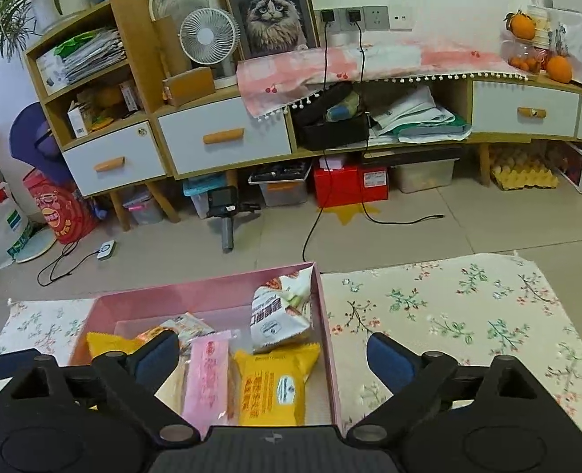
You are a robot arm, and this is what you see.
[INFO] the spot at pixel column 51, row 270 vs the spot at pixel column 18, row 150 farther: the spot at pixel column 51, row 270
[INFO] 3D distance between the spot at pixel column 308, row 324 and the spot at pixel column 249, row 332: 9.4 cm
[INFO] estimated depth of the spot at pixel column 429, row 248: 82.4 cm
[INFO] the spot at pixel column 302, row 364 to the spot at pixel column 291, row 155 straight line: 77.1 cm
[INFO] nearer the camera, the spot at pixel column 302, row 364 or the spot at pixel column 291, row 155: the spot at pixel column 302, row 364
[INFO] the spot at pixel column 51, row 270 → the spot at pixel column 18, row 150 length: 49.1 cm
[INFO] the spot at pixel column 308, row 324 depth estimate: 23.7 cm
